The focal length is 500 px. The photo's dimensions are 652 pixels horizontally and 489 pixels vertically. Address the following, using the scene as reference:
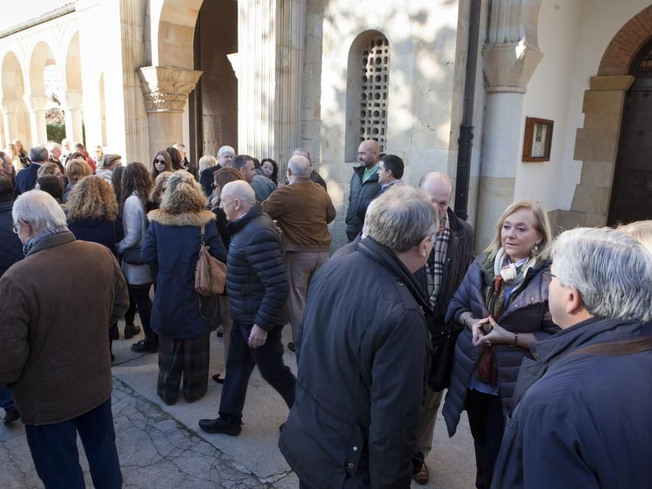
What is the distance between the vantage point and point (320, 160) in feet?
21.6

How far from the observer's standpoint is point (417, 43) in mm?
5405

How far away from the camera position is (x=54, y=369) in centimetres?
233

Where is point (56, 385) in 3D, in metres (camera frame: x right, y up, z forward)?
(-1.24, -0.65, 2.33)

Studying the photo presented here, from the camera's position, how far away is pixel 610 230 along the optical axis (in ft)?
4.76

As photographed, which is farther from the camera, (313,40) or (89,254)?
(313,40)

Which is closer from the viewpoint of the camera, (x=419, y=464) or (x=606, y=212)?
(x=419, y=464)

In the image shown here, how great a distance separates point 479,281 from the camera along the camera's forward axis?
8.26 ft

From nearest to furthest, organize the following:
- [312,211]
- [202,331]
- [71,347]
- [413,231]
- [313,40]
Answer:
[413,231]
[71,347]
[202,331]
[312,211]
[313,40]

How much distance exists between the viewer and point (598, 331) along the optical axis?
1.27 meters

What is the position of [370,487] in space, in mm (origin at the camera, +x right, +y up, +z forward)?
(158, -858, 1778)

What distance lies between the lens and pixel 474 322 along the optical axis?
7.86ft

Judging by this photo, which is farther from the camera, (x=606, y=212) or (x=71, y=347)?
(x=606, y=212)

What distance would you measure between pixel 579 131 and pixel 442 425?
16.3ft

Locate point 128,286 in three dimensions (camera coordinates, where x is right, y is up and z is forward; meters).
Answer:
(-1.79, -0.38, 4.58)

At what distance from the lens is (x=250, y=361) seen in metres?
3.37

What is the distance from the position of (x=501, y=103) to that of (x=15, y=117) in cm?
1887

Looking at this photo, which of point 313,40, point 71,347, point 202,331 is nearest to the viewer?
point 71,347

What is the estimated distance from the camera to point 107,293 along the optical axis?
2.55m

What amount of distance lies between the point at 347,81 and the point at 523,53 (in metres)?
2.00

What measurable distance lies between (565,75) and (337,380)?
6.28 metres

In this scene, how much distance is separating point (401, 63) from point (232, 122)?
7.84 metres

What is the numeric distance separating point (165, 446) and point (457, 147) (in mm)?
4072
